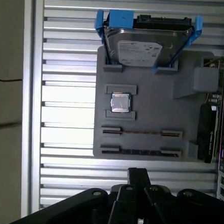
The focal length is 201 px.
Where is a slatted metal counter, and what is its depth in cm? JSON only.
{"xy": [67, 71], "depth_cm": 37.4}
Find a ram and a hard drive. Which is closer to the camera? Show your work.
Ram: pixel (140, 151), depth ≈ 37.0 cm
Hard drive: pixel (145, 49), depth ≈ 27.1 cm
Compare the depths: 27.1 < 37.0
Closer to the camera: hard drive
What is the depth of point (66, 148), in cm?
37.9
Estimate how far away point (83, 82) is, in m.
0.374
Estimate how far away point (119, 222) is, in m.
0.082
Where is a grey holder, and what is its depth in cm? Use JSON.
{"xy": [164, 108], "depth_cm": 36.8}
